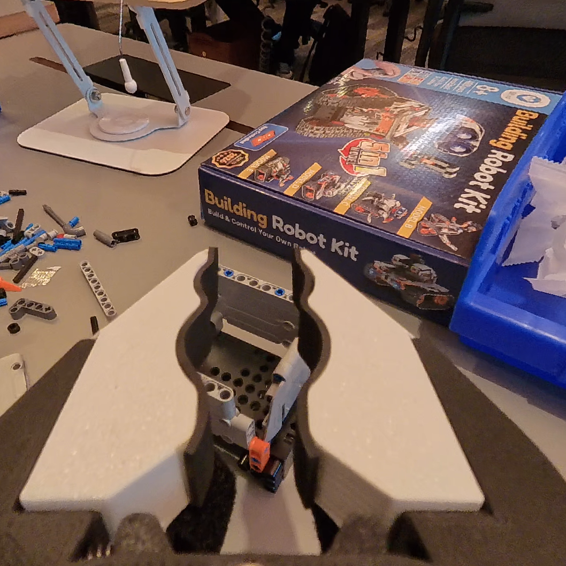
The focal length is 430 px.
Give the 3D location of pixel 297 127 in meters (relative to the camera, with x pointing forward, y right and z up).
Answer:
(0.405, 0.010, 0.143)

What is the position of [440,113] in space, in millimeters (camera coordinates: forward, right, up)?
(427, 146, 160)

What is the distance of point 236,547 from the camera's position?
0.21 m

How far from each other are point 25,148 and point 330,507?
0.56 meters

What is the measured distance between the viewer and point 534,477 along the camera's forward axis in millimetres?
69

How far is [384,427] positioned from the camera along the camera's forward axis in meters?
0.07

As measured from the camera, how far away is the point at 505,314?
0.822ft

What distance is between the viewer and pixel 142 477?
0.06m

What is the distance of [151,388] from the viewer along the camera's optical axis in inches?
3.10

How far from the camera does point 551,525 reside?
0.06 m

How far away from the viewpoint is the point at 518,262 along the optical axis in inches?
13.75

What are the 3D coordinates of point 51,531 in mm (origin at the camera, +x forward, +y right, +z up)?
(56, -32, -34)

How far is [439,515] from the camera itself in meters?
0.06
